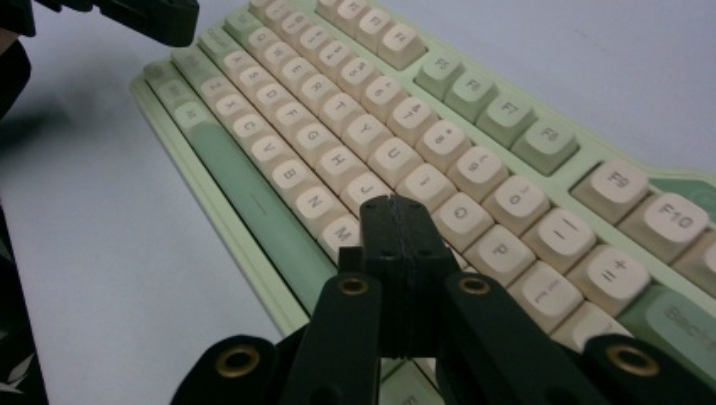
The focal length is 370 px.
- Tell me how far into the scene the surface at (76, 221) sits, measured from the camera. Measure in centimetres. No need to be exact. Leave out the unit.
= 20
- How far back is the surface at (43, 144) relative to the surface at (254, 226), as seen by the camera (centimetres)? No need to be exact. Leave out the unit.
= 8
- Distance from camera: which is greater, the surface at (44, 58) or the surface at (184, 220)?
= surface at (44, 58)
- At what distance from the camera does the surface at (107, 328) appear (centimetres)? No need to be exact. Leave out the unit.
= 17
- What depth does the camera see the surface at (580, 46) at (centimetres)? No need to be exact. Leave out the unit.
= 21
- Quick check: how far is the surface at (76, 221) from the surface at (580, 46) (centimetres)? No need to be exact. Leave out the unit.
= 30
